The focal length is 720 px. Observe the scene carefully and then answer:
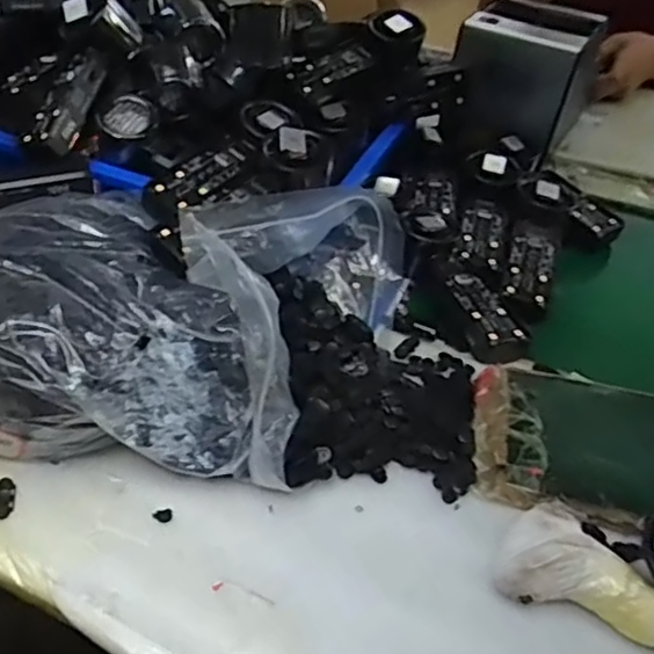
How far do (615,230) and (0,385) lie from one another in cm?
59.8

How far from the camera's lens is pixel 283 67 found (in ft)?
2.24

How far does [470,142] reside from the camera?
832 mm

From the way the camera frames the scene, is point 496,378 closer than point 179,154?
Yes

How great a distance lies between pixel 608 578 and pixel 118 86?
55.3 cm

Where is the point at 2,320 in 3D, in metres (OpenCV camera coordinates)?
(-0.201, -0.004, 0.429)

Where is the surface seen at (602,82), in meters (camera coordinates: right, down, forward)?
(0.369, -0.330, 1.009)

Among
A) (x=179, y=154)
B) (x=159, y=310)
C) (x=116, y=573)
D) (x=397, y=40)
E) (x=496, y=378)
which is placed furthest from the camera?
(x=397, y=40)

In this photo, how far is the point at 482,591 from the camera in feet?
1.41

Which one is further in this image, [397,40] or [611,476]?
[397,40]

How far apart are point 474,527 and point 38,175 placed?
1.453 ft

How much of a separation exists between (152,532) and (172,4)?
20.60 inches

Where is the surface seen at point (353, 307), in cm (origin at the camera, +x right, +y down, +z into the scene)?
(2.0, -1.6, 59.9)

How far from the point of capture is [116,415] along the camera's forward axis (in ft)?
1.43

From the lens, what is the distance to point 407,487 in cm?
48.6

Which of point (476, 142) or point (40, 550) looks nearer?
point (40, 550)

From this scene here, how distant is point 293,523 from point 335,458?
5.8 centimetres

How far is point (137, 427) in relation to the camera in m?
0.44

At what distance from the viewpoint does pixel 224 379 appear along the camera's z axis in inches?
18.10

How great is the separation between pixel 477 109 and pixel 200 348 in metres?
0.50

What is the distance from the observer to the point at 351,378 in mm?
543

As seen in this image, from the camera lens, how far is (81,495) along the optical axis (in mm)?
453

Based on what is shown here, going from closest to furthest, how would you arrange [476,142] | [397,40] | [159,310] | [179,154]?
[159,310]
[179,154]
[397,40]
[476,142]
